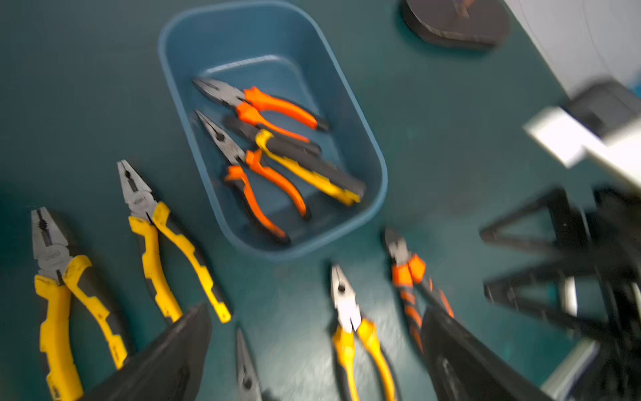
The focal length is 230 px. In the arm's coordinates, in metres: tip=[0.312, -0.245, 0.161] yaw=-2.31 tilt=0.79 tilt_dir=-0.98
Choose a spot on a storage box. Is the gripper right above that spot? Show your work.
Storage box: pixel (380, 166)
Going straight down, the gripper lands at: (283, 288)
Error right in the image ≈ 0.085 m
Error up in the image ≈ 0.110 m
Image right, in the arm's axes = (cos(yaw), sin(yaw)) = (cos(-2.31), sin(-2.31)) = (-0.674, -0.739)
Image up, in the arm's axes = (-sin(yaw), cos(yaw)) = (0.739, -0.674)
Move = error right × image right + error up × image up = 0.085 × (-0.674, -0.739) + 0.110 × (0.739, -0.674) = (0.024, -0.137) m
Target = tip + move = (0.312, -0.245) + (0.024, -0.137) = (0.336, -0.382) m
Distance to move = √(0.024² + (-0.137)²) = 0.139 m
Lined up (within 0.02 m)? 0.139 ≥ 0.02, so no
